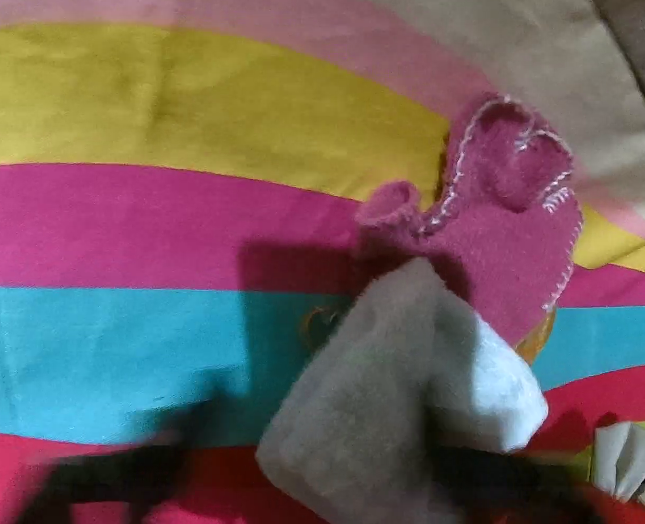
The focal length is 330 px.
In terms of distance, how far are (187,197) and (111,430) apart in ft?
0.302

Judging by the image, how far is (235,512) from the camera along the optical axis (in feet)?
0.320

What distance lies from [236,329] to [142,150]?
0.072 m

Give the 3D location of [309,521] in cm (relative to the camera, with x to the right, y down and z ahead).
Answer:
(-0.4, 10.9, 10.5)

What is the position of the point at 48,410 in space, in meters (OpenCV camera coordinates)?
(-0.106, 0.055, 0.081)

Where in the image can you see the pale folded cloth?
[397,400]

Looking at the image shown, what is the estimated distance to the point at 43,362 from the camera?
0.266ft

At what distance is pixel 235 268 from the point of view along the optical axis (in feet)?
0.362

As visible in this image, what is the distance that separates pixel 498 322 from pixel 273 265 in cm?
10.1

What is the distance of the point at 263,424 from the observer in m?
0.117

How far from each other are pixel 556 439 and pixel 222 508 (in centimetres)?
24.7

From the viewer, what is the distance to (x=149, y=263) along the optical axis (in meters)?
0.095

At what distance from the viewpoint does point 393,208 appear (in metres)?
0.117

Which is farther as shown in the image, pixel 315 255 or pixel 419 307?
pixel 315 255

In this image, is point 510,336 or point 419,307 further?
point 510,336

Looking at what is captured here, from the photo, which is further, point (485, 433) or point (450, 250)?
point (450, 250)

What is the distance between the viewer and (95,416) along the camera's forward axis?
0.091 metres

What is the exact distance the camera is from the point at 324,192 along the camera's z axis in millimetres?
113
